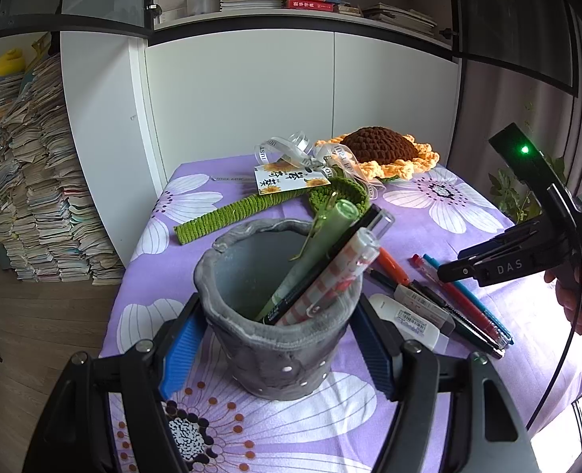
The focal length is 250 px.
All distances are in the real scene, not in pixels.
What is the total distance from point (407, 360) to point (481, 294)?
0.205 metres

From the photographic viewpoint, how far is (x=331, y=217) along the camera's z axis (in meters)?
0.090

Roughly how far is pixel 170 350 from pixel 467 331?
0.711ft

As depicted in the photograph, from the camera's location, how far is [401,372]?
6.6 cm

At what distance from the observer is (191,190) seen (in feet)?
1.195

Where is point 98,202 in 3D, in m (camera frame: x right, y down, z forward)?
(-0.592, -0.105, 0.576)

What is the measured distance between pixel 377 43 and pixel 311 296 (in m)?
0.775

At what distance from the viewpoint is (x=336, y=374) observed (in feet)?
0.493

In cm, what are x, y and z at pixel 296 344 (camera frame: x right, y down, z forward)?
(0.2, 3.5, 7.6)

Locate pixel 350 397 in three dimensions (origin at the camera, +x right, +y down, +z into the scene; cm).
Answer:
(4.1, 10.8, 13.6)

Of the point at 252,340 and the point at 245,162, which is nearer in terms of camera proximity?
the point at 252,340

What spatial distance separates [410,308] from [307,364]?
5.09 inches

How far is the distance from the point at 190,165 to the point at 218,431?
460 mm

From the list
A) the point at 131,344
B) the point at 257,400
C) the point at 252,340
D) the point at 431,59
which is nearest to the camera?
the point at 252,340

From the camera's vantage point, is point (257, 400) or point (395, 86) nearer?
point (257, 400)

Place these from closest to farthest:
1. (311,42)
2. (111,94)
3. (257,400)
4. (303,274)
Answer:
(303,274) < (257,400) < (111,94) < (311,42)

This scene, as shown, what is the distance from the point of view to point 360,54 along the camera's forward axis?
54.4cm

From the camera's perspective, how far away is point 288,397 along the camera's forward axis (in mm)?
126

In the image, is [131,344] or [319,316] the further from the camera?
[131,344]

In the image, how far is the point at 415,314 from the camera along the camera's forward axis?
0.550ft

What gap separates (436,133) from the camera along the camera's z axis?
29.53 inches

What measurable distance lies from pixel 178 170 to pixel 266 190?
9.68 inches

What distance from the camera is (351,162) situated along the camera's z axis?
0.328 m
